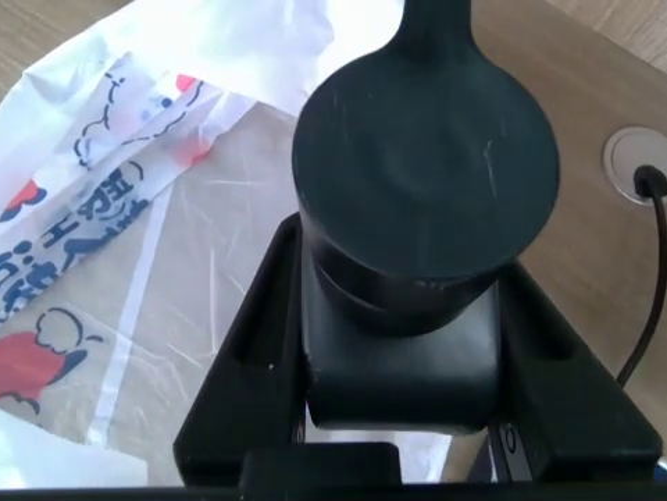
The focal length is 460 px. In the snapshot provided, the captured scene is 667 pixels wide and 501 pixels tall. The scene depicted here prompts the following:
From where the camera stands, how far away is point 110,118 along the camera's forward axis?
24.3 cm

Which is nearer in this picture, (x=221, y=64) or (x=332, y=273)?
(x=332, y=273)

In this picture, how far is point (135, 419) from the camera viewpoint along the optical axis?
0.236 metres

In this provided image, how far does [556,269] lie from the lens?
26.5cm

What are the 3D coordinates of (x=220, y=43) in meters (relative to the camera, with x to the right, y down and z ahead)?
(-0.053, -0.097, 0.213)

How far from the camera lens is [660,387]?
0.250 m

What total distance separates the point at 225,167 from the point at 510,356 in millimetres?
227

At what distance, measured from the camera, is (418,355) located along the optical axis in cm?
8.0

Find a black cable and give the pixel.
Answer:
(660, 265)

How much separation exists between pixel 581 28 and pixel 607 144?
0.087 m

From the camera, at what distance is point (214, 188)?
0.272 m

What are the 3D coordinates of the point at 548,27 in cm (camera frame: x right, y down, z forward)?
(14.8, -15.4, 30.7)

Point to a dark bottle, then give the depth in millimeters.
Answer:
(424, 153), 59 millimeters

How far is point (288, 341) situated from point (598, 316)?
0.784 feet

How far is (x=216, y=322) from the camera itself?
253mm

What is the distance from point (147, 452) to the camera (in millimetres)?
232

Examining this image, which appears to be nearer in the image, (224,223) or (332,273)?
(332,273)

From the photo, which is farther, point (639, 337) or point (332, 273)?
point (639, 337)

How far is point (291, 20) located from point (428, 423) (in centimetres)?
17.8
